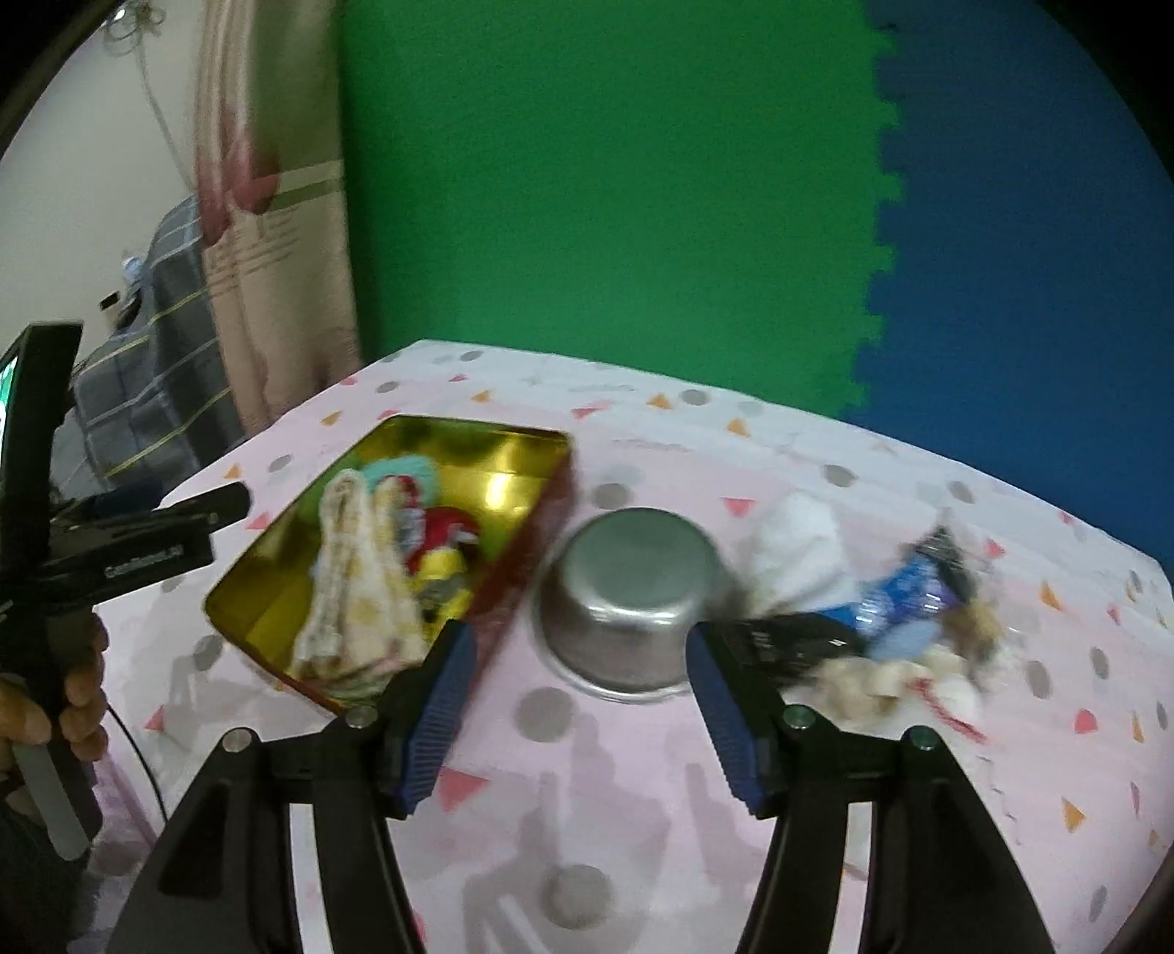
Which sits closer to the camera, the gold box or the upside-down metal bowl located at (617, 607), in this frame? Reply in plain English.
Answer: Should be the upside-down metal bowl.
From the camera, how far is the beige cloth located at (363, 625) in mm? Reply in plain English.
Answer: I'd estimate 206 mm.
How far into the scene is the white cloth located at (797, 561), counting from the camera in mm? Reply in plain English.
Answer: Close to 221 mm.
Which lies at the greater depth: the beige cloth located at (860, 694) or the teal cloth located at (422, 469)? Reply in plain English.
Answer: The teal cloth is the farther one.
